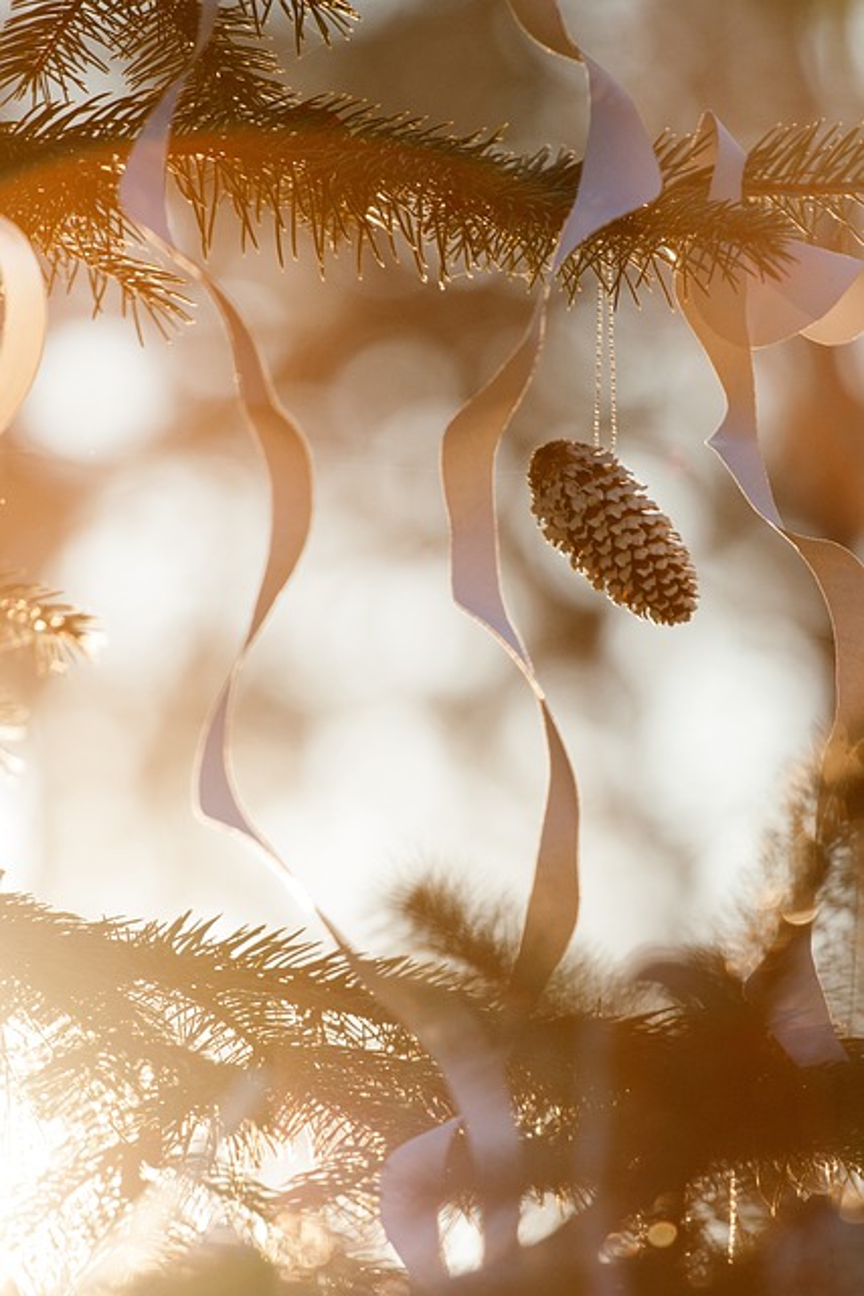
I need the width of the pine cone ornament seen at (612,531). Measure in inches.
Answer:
Close to 1.5 in.
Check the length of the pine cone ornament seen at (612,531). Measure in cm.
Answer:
Approximately 8.5 cm.
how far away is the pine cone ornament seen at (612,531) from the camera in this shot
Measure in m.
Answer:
0.695 m or so.
